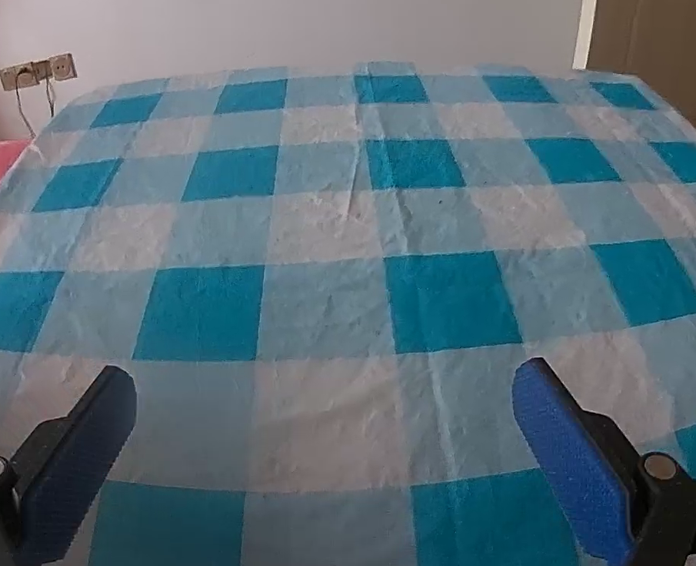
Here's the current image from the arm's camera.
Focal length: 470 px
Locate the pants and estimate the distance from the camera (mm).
No pants in view.

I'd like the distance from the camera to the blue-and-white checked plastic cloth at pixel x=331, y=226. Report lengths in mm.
246

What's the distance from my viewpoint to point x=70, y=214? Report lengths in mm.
259

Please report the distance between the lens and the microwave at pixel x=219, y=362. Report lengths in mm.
Not in view.

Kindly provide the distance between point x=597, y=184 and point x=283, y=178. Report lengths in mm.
201

